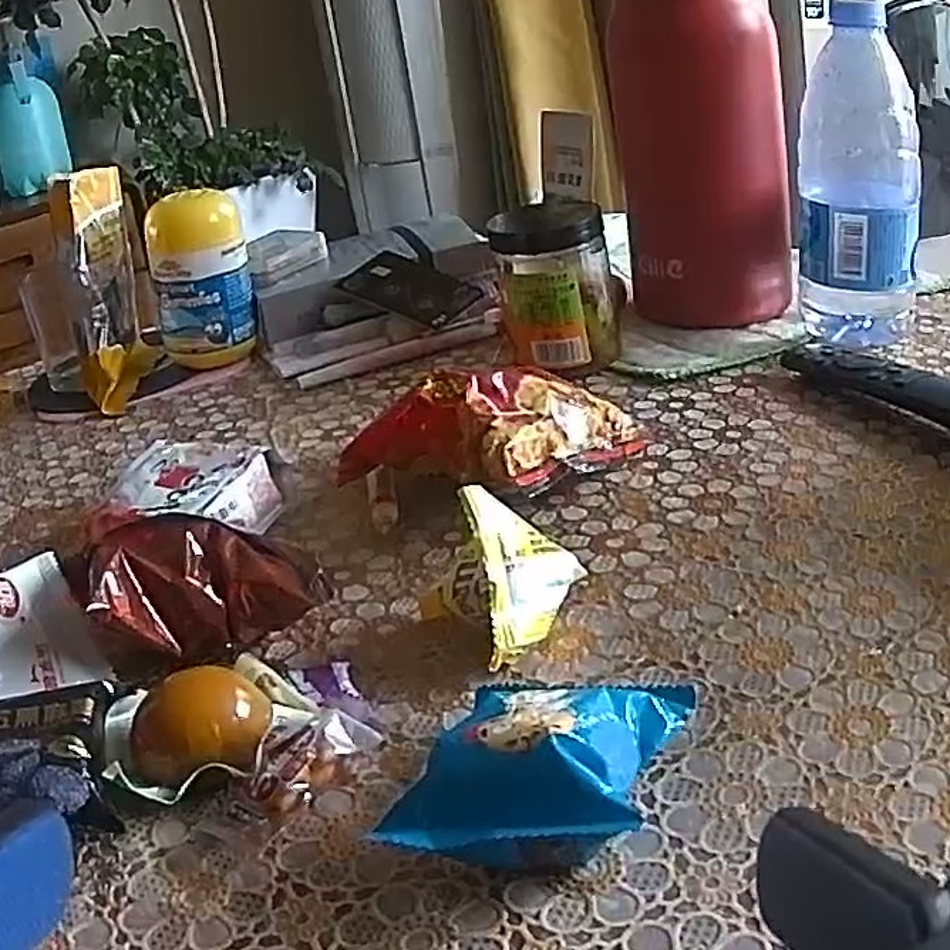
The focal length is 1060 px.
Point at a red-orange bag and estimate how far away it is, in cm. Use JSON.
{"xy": [491, 440], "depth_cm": 39.1}
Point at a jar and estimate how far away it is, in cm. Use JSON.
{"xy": [556, 290], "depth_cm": 52.0}
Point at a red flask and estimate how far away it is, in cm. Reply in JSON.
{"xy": [690, 81], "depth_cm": 51.2}
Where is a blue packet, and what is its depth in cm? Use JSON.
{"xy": [541, 760], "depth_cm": 24.1}
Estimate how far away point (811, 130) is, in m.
0.495
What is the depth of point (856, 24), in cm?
45.4
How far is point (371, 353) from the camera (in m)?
0.602
